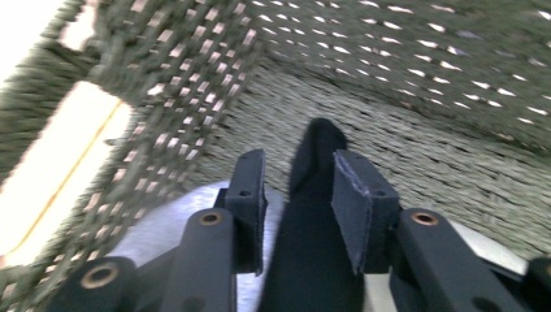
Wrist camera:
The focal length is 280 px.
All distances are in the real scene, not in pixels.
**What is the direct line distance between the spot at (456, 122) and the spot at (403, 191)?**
approx. 4.8 cm

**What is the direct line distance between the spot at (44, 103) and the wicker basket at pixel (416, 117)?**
approx. 17.1 cm

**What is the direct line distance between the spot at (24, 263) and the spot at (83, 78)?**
approx. 8.2 cm

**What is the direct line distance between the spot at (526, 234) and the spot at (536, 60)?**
approx. 7.9 cm

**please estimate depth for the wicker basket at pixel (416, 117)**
approx. 15.9 cm

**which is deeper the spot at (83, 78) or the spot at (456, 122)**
the spot at (456, 122)

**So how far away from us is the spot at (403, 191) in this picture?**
approx. 15.0 cm

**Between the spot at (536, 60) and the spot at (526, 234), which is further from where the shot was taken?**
the spot at (526, 234)

